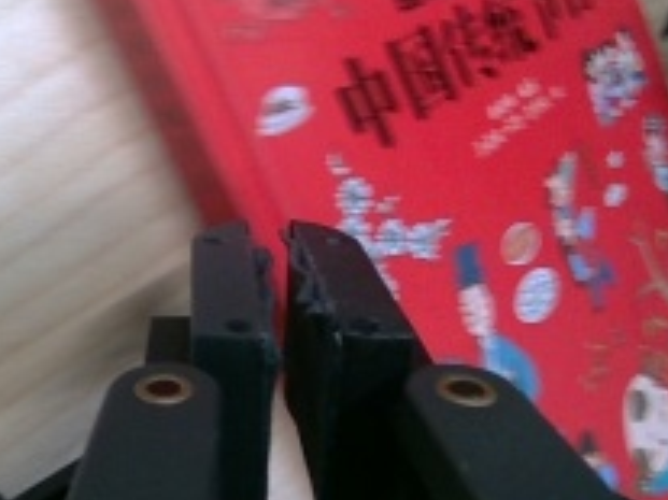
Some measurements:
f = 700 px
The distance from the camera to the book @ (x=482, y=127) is 16.0 cm.
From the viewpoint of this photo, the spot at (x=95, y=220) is 10.5 cm away.
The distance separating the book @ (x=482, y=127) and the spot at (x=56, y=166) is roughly 9.4 cm.
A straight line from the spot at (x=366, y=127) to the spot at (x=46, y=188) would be 5.8 cm long.
